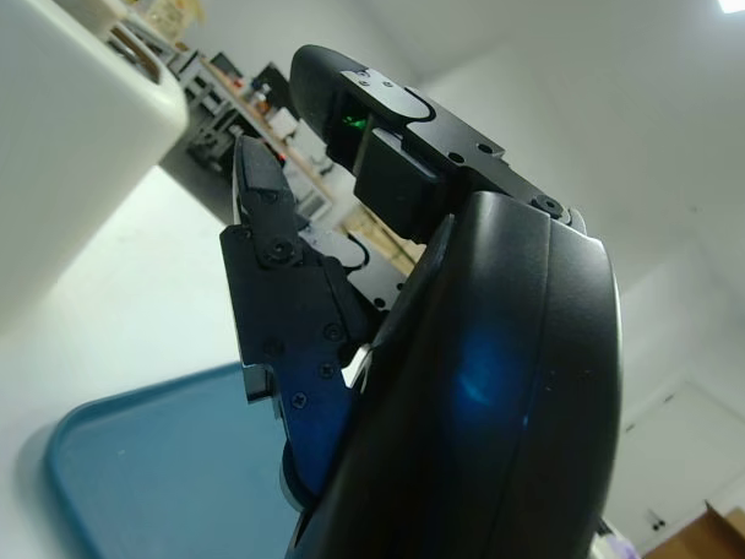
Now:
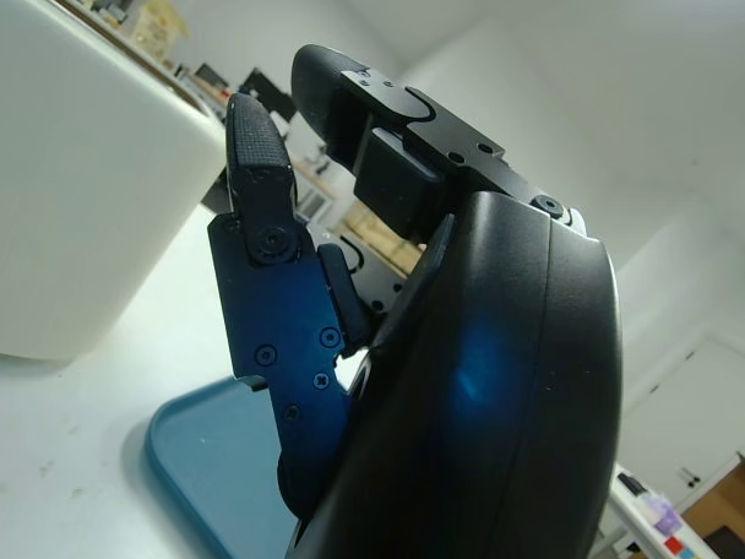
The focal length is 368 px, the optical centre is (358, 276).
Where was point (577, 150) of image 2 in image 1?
[579, 182]
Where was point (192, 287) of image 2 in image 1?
[153, 276]
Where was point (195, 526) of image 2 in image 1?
[89, 556]
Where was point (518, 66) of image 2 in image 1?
[530, 93]
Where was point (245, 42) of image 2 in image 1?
[264, 35]
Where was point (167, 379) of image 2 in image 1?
[95, 377]
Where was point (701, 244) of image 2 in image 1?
[690, 289]
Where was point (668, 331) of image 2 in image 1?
[649, 372]
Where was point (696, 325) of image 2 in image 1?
[677, 369]
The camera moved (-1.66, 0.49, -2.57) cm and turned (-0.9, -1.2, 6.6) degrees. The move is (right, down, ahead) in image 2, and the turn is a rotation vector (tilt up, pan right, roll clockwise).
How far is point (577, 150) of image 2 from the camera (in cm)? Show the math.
Same point in image 1: (579, 182)
Lens distortion: small
Without the rotation = (579, 182) rotated by (0.9, 1.2, -6.6) degrees = (578, 149)
Parallax in x = 578 − 577 = 1 px, too small to triangulate
Estimated depth ≈ 354.4 cm
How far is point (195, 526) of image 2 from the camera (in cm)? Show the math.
Same point in image 1: (89, 556)
Lens distortion: too large to triangulate
Estimated depth ≈ 18.6 cm
